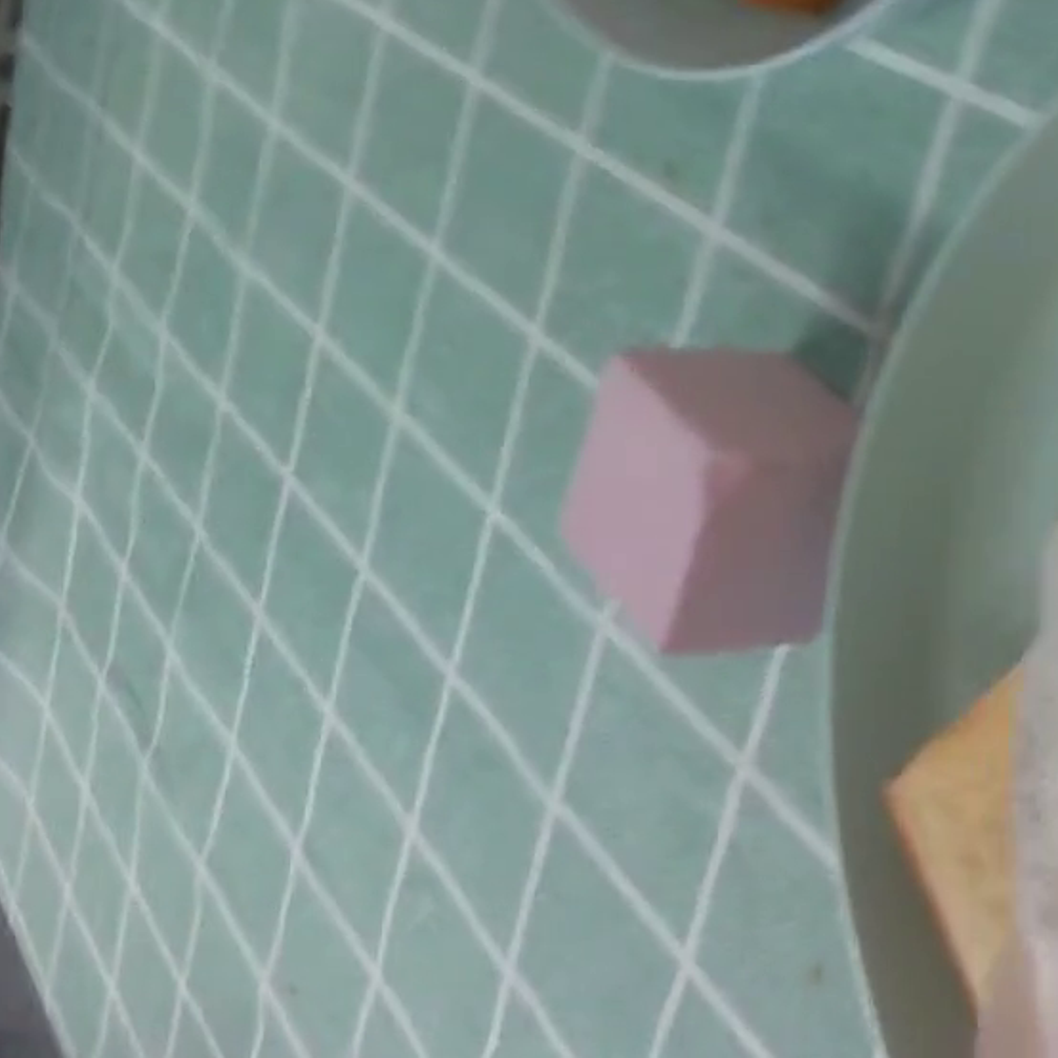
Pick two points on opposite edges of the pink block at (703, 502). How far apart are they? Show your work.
Physical span ≈ 4.7 cm
Edges: (676, 650), (731, 352)
Span in pixels = √((731 - 676)² + (650 - 352)²) = 303 px
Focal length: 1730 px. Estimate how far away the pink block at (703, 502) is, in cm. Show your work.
Distance = focal length × physical span / span in pixels = 1730 × 4.7 / 303 = 26.8 cm
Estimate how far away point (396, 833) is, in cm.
40.2
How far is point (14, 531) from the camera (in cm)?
64.6
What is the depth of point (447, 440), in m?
0.387
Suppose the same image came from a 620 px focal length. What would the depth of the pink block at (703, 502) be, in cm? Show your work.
Distance = focal length × physical span / span in pixels = 620 × 4.7 / 303 = 9.6 cm
